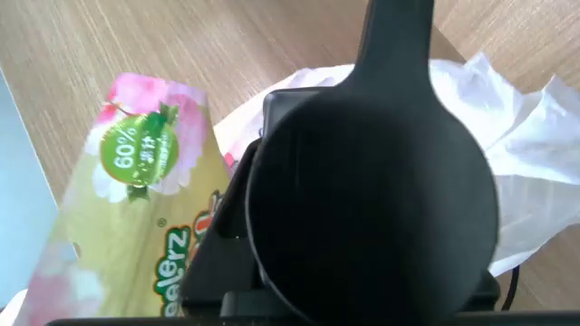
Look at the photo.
Tell me how far into the scene pixel 60,301 sits, measured from the camera. Answer in m. Round it. Just the number.
0.12
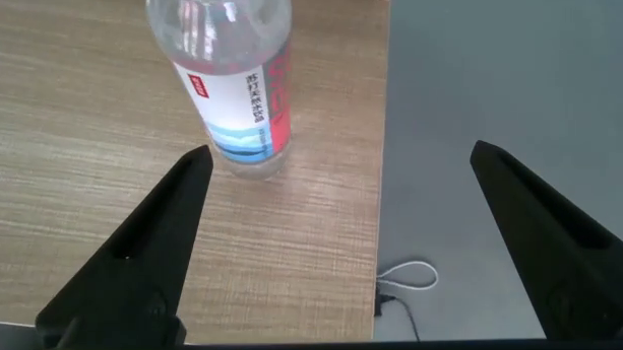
Tell me how far into the scene pixel 202,136 sits, measured from the camera. Answer in m. Round it. Just the number.
0.29
